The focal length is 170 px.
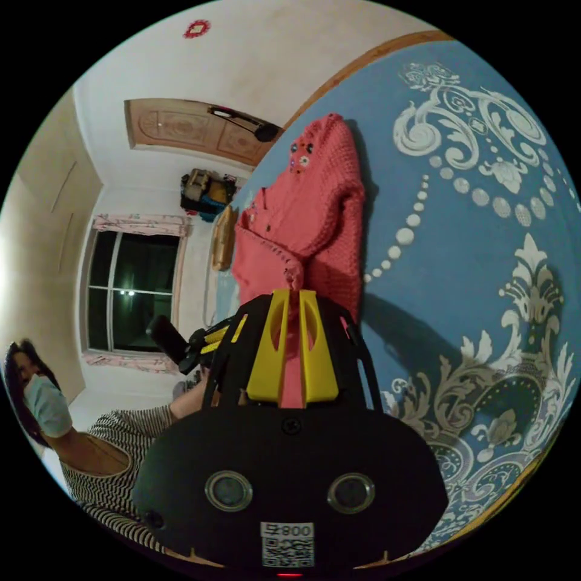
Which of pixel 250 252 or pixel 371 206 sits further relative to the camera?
pixel 250 252

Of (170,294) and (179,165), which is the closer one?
(179,165)

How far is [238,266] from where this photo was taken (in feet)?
2.935

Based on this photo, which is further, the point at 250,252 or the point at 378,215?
the point at 250,252

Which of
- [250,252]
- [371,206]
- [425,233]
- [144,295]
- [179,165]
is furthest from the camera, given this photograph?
[144,295]

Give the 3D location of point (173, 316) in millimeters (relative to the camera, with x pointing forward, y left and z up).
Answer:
(4486, 3739, -614)

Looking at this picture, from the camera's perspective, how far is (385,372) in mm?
269

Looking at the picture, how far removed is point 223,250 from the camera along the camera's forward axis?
4.350 feet

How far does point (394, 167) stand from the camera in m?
0.256

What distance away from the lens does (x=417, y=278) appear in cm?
23.7

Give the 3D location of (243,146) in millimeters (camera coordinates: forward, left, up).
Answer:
(2949, 1190, 3507)

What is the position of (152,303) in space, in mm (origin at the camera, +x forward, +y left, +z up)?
(4401, 4611, -212)

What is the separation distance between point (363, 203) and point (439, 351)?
0.329m

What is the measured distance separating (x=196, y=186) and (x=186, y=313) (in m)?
3.661

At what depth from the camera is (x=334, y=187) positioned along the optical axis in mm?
292

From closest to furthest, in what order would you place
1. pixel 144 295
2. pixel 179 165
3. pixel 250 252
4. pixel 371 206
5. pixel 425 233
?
pixel 425 233
pixel 371 206
pixel 250 252
pixel 179 165
pixel 144 295

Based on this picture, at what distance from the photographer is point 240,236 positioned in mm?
918

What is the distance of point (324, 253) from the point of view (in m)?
0.405

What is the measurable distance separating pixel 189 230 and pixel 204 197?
4.504 ft

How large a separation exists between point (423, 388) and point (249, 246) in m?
0.816

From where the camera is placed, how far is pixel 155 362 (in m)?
4.025

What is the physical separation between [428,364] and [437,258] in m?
0.168

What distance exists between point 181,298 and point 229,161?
4105mm
